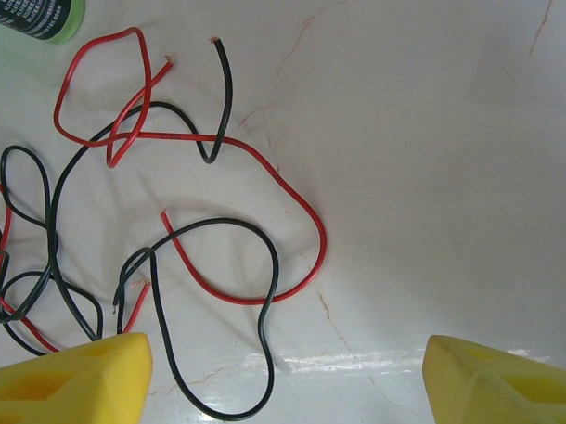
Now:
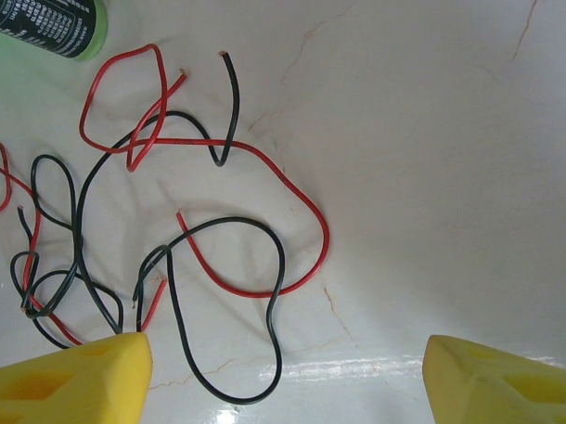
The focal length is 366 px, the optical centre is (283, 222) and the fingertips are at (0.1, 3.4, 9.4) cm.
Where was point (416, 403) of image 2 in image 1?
[415, 417]
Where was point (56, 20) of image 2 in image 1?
out of view
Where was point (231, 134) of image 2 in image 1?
[222, 129]
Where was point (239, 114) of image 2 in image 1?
[231, 107]
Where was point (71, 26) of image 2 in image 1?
[44, 4]
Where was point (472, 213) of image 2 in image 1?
[477, 218]
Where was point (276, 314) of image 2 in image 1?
[269, 322]
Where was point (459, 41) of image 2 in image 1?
[470, 34]
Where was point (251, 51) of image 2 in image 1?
[245, 38]
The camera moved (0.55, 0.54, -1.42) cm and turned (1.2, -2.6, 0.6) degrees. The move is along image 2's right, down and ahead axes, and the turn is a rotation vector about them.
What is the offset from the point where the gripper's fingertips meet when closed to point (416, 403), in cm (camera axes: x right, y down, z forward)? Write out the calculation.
In image 1: (415, 417)
Lens distortion: small
With the camera's turn undone = (415, 417) rotated by (-1.2, 2.6, -0.6) degrees = (438, 429)
Parallax in y = 429 - 403 = 26 px
Pixels from centre = 429 - 222 = 207 px
Depth = (focal length × move down - pixels from centre × move ahead) / parallax = (366 × 0.54 - 207 × (-1.42)) / 26 = (197.64 - (-293.94)) / 26 = 491.58 / 26 = 18.9 cm
Right of the camera = (x - centre x) × depth / focal length = (416 - 283) × 18.9 / 366 = 6.9 cm
Down from the camera = (y - centre y) × depth / focal length = (403 - 222) × 18.9 / 366 = 9.3 cm
Offset = (right, down, depth) - fingertips = (6.9, 9.3, 18.9) - (0.1, 3.4, 9.4) = (6.8, 5.9, 9.5) cm
Between the fingers? no
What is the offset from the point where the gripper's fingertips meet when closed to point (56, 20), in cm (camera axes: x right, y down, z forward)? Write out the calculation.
In image 1: out of view, so can't triangulate
Depth by eye ≈ 23.3 cm
Right of the camera ≈ -14.6 cm
Down from the camera ≈ -13.0 cm
Offset = (right, down, depth) - fingertips = (-14.6, -13.0, 23.3) - (0.1, 3.4, 9.4) = (-14.7, -16.4, 13.9) cm
Between the fingers? no
